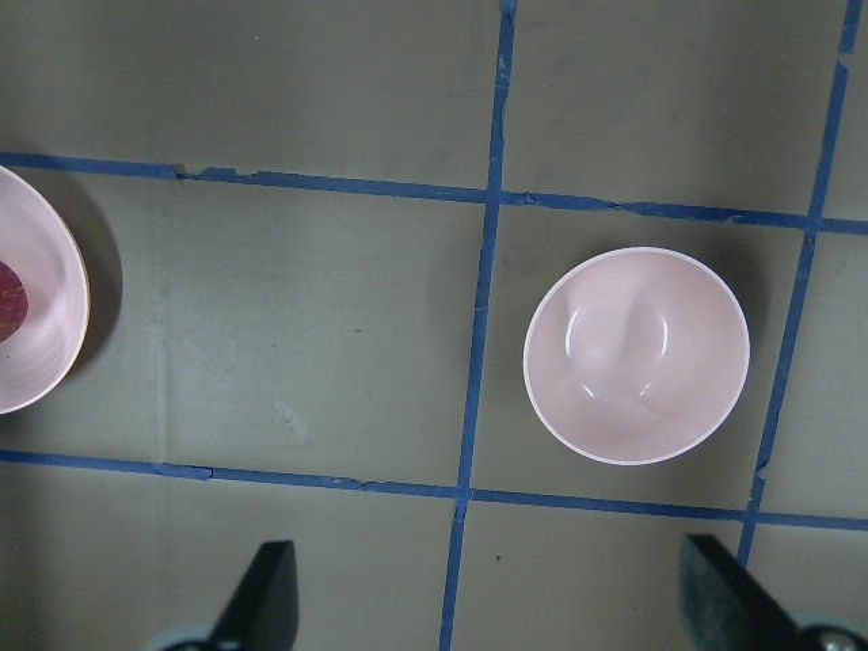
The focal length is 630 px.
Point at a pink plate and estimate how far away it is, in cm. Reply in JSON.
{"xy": [638, 345], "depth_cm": 48.0}
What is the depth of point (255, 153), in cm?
45.8
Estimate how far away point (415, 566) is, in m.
0.527
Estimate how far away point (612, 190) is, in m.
0.460
